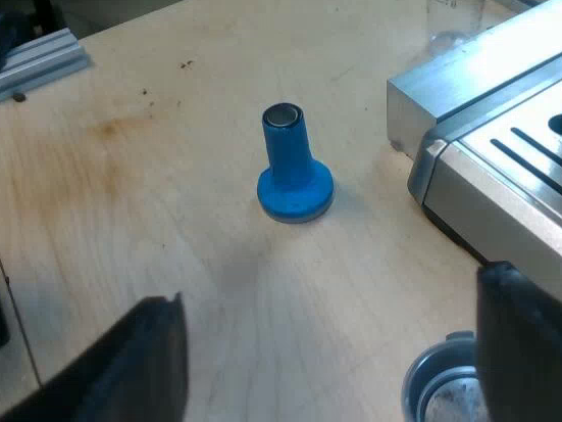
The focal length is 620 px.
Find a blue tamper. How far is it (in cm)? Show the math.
Position in the image: (297, 186)
Endpoints: (295, 105), (295, 222)
Size in the image = 222 - 105 = 117 px
Actual size ~ 7.5 cm
Distance from the camera = focal length * actual size / size in the image = 620 * 7.5 / 117 = 39.7 cm
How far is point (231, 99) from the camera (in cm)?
49.9
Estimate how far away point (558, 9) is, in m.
0.449
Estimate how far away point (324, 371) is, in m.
0.329
